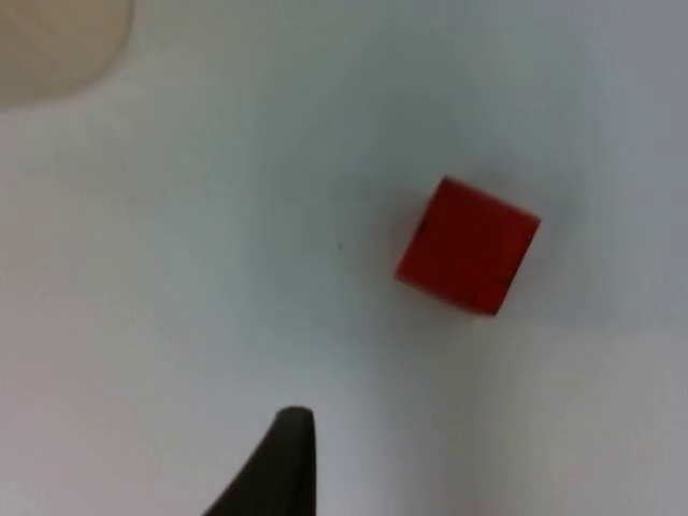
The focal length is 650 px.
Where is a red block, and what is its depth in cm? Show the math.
Position in the image: (468, 245)
Edge pixels: (442, 299), (492, 195)
Apparent size = sqrt((492 - 442)^2 + (299 - 195)^2) = 115 px
Actual size: about 5.1 cm
Depth = focal length * actual size / apparent size = 650 * 5.1 / 115 = 28.8 cm
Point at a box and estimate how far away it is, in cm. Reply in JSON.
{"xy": [54, 43], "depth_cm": 31.6}
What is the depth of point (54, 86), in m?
0.358
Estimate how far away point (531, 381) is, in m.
0.339
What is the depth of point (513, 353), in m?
0.340
